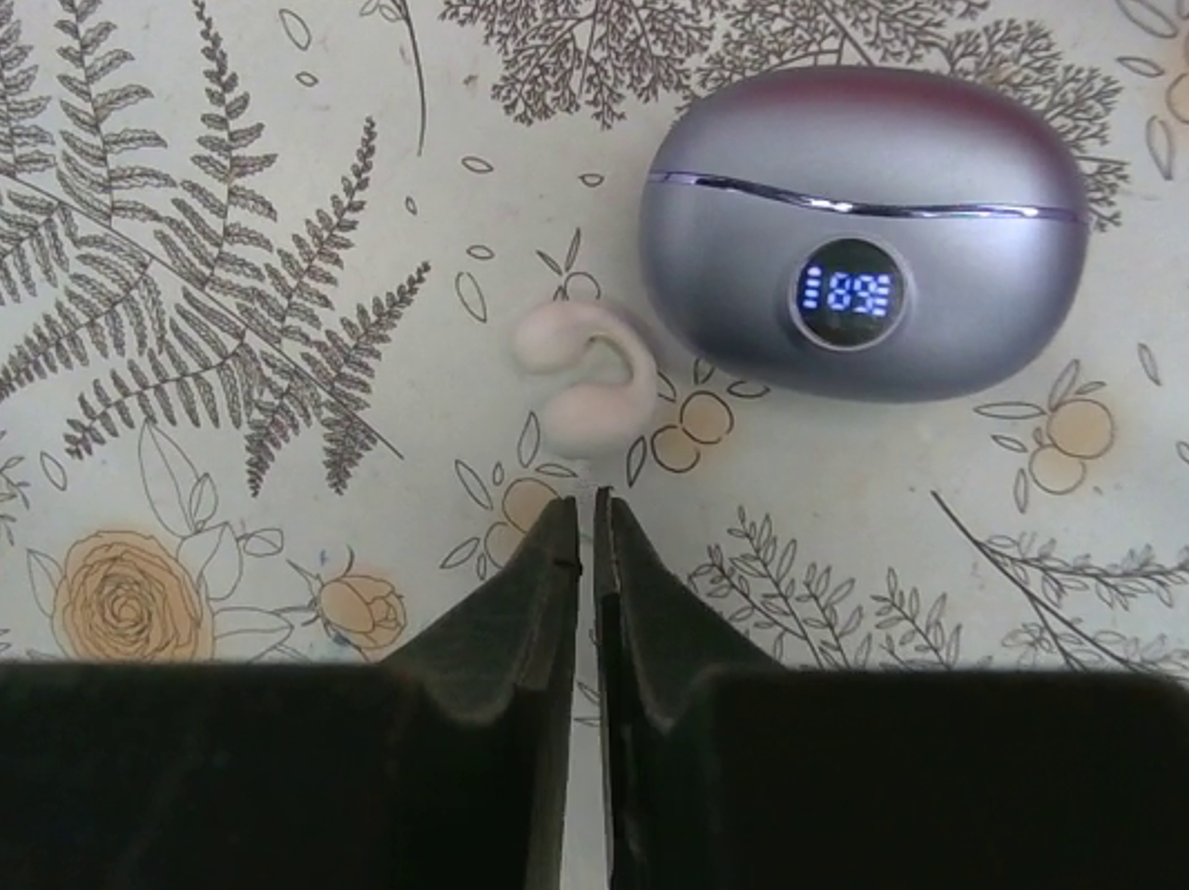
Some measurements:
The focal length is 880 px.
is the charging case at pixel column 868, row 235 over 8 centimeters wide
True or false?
false

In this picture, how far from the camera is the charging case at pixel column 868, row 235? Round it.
5 inches

